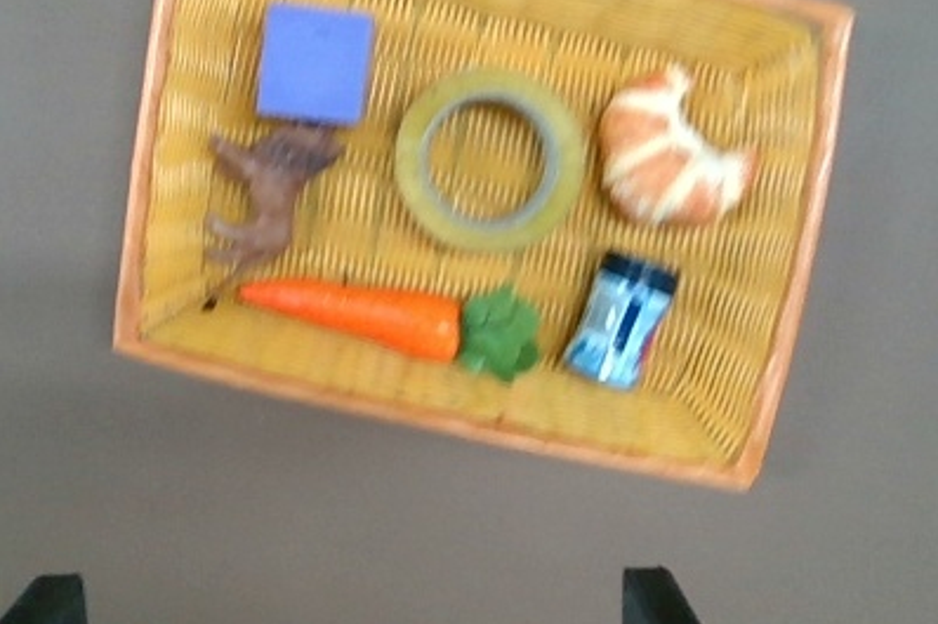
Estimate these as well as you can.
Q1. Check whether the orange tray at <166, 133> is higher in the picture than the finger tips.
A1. Yep.

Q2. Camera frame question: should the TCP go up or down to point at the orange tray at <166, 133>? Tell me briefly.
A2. Up, as the camera sees it.

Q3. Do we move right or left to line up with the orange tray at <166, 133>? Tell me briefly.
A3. Left for the orange tray at <166, 133>.

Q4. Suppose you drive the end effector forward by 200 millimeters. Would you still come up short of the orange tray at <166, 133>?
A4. Yep

